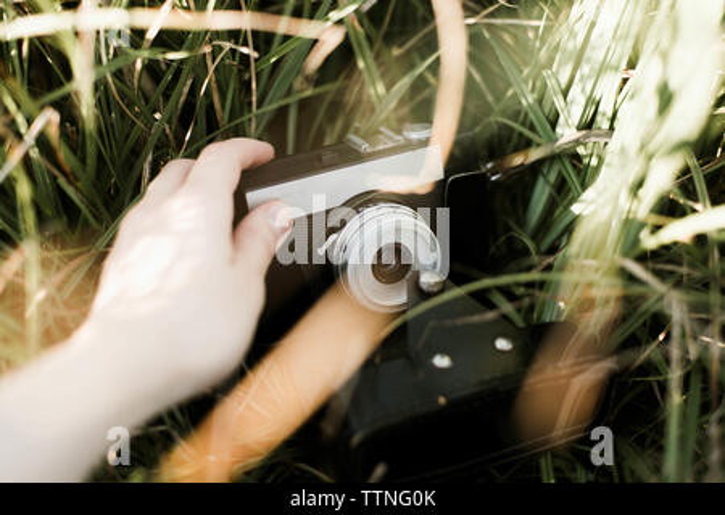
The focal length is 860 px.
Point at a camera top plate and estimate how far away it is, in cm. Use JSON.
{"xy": [340, 171], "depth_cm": 48.0}
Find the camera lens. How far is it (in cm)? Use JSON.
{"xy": [384, 255], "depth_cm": 48.2}
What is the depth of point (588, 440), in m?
0.450
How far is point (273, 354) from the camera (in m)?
0.474
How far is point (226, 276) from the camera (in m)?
0.391
